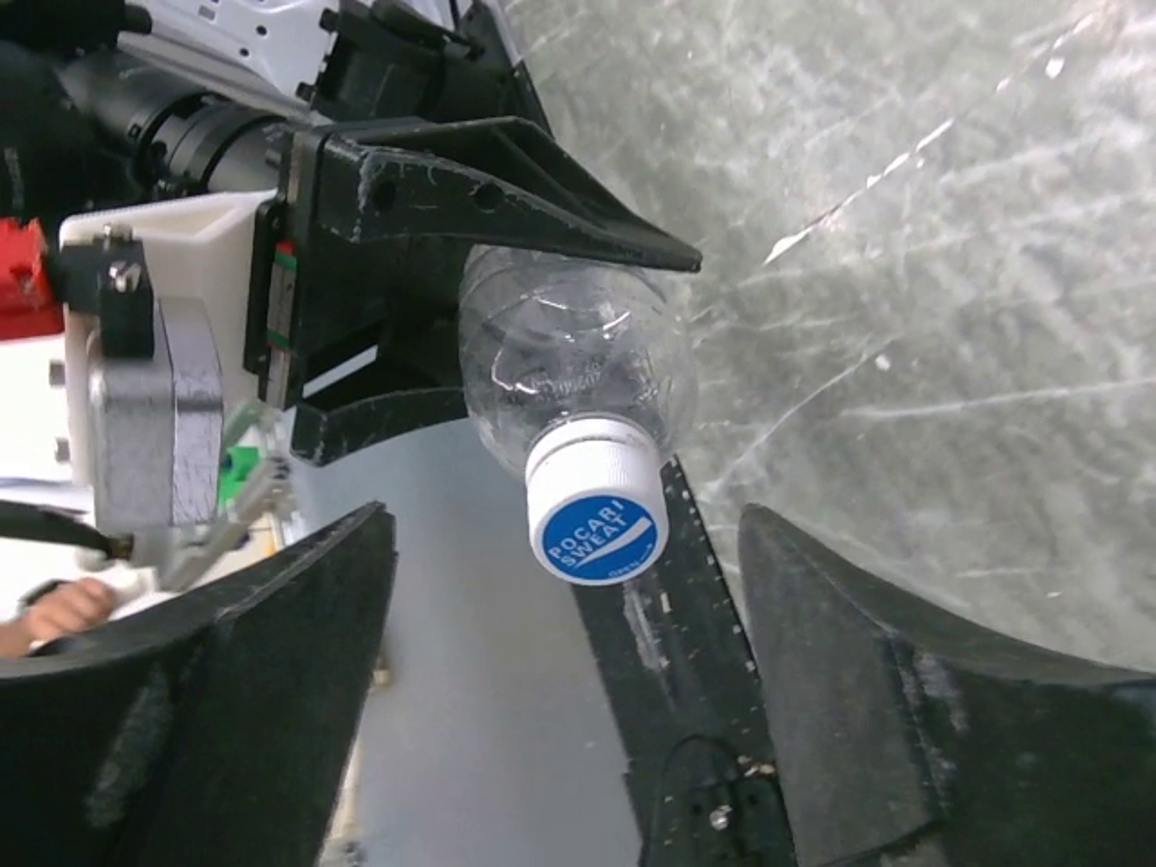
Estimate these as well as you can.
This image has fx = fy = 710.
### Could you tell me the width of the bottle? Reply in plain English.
About 6.1 centimeters across.

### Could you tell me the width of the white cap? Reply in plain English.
About 2.8 centimeters across.

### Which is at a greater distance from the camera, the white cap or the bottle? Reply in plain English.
It would be the bottle.

